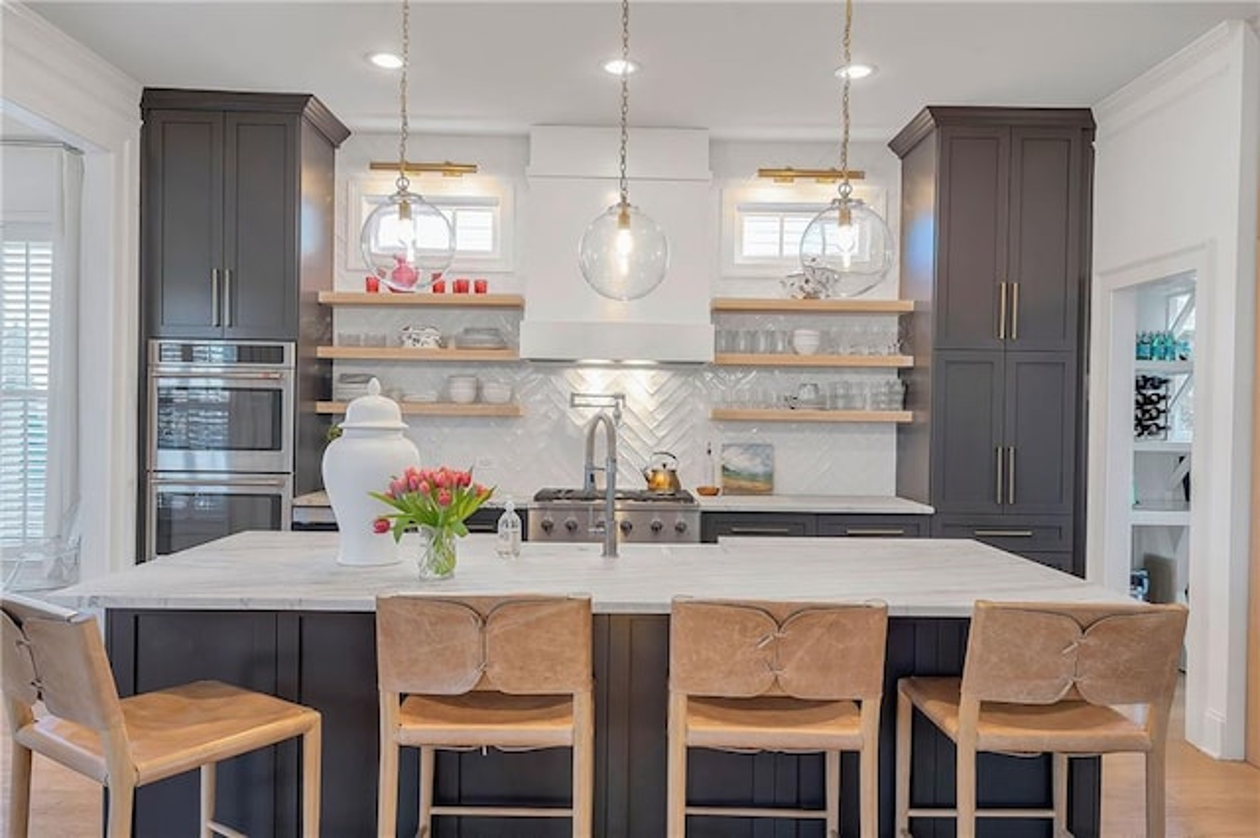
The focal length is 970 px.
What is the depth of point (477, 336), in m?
5.227
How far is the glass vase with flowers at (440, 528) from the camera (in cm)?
255.5
